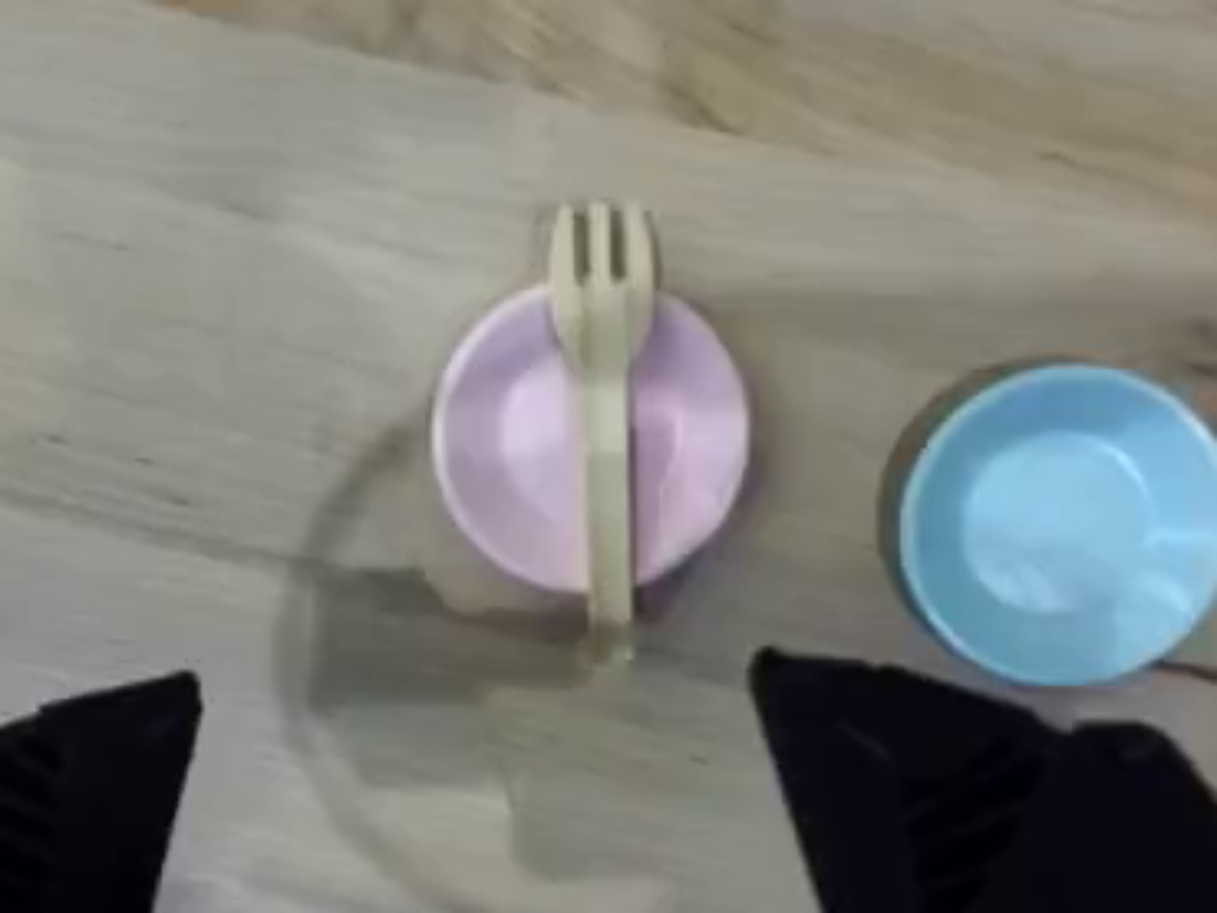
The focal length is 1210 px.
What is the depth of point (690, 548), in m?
0.304
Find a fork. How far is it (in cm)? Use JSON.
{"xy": [601, 393], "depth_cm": 30.4}
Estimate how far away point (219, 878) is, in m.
0.340
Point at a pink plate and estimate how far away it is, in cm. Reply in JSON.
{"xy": [519, 446], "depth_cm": 31.0}
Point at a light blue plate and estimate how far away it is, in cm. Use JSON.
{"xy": [1063, 522], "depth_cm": 29.9}
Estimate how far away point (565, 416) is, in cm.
30.9
